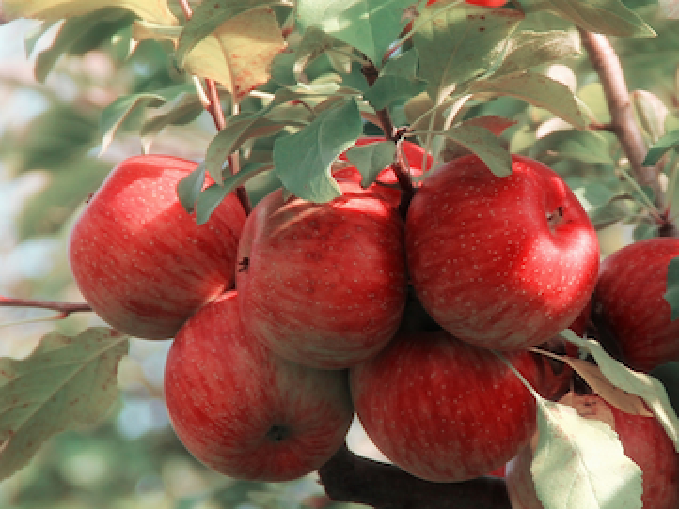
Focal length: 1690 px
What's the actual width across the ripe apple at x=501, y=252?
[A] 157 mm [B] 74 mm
[B] 74 mm
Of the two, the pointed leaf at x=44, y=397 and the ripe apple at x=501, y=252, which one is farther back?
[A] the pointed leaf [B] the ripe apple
[A] the pointed leaf
